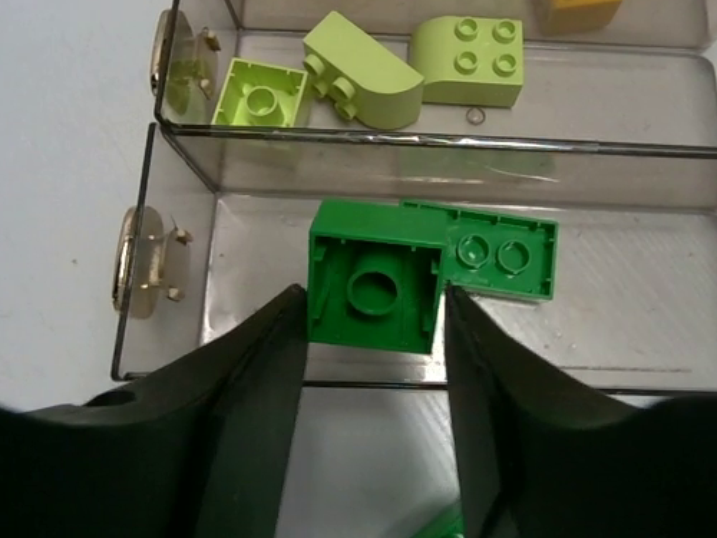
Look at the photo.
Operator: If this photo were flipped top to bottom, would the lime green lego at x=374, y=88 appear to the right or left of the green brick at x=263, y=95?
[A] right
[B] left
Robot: [A] right
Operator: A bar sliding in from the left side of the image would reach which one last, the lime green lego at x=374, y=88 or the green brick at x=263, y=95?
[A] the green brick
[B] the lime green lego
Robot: [B] the lime green lego
